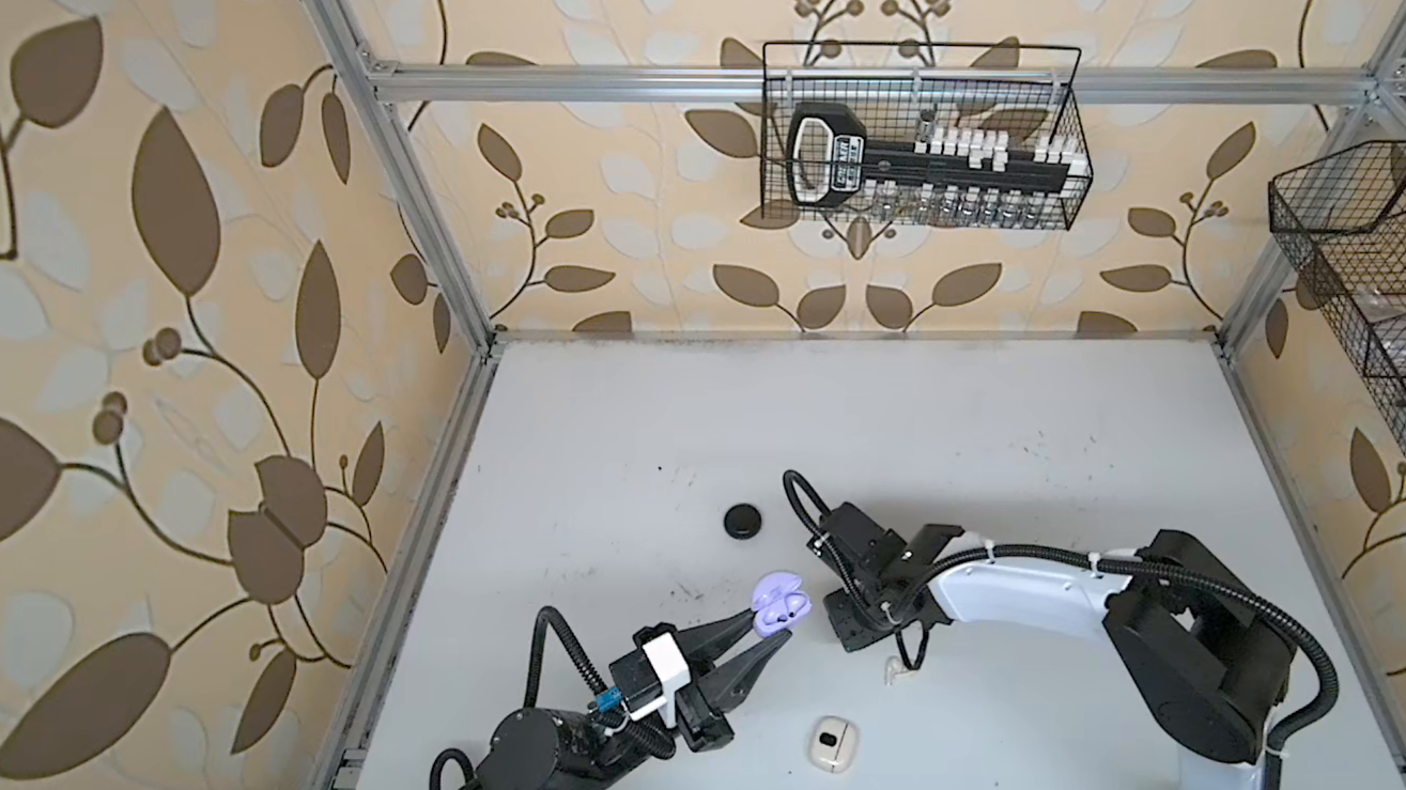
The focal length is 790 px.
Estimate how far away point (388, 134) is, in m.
0.98
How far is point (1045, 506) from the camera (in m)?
1.03
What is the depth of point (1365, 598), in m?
0.98
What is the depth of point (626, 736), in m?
0.54
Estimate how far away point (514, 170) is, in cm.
104.1
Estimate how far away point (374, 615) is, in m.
0.99
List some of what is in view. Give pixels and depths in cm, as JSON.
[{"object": "black round earbud case", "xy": [742, 521], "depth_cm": 101.0}, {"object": "beige earbud case", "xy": [833, 745], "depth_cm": 81.9}, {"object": "black tool in basket", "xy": [830, 160], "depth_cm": 85.3}]
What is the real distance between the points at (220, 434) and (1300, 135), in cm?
125.7
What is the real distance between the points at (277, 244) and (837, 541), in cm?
65.7
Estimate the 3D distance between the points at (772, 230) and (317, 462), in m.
0.64
